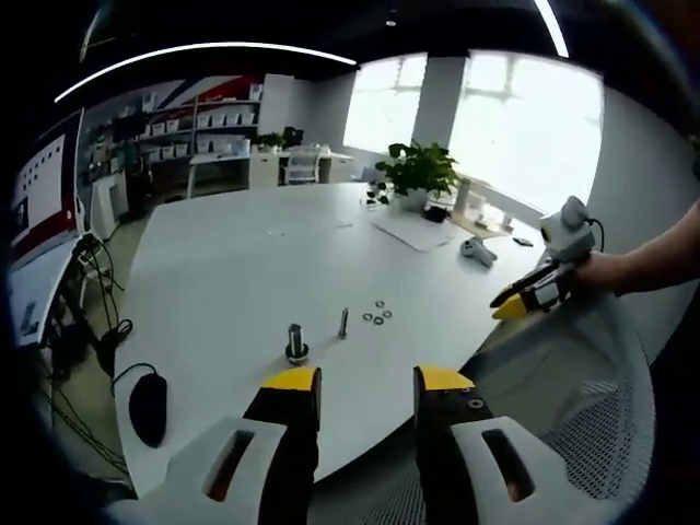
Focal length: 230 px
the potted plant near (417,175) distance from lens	104.3 cm
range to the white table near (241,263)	52.7 cm
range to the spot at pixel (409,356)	37.1 cm
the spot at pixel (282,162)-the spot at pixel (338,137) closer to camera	The spot at pixel (282,162)
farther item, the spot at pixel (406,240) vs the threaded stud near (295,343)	The spot at pixel (406,240)
